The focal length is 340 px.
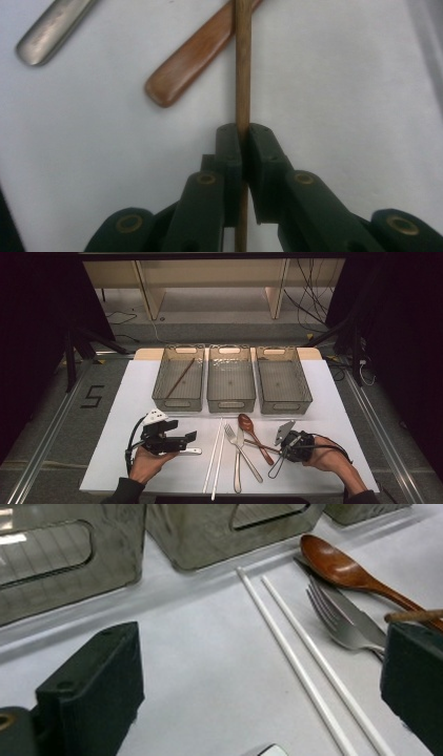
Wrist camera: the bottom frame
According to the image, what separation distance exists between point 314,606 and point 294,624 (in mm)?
19

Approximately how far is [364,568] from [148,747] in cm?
23.8

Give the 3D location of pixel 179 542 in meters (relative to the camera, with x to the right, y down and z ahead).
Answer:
(-0.027, -0.058, 0.222)

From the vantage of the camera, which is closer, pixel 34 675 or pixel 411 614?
pixel 34 675

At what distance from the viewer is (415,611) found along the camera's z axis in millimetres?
263

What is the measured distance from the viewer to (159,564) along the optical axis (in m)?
0.24

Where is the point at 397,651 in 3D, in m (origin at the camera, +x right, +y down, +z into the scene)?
(0.047, 0.006, 0.088)

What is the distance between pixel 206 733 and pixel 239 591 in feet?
0.35

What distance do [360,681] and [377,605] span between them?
81mm

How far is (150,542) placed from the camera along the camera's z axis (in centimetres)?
25.4

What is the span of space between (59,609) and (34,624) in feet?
0.05

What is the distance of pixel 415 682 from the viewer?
82mm

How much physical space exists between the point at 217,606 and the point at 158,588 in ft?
0.14

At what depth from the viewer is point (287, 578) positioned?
10.43 inches

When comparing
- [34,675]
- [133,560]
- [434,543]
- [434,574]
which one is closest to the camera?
[34,675]

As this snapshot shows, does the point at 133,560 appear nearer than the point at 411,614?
Yes

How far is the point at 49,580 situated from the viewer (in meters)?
0.18

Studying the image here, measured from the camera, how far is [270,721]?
0.19 meters

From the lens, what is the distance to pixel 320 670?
0.724 feet

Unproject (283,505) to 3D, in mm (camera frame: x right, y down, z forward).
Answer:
(61, -122, 321)

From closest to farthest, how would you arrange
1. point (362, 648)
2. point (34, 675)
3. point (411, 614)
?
point (34, 675) < point (362, 648) < point (411, 614)

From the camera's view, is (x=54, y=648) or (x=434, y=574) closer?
(x=54, y=648)

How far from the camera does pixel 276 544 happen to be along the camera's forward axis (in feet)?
0.94
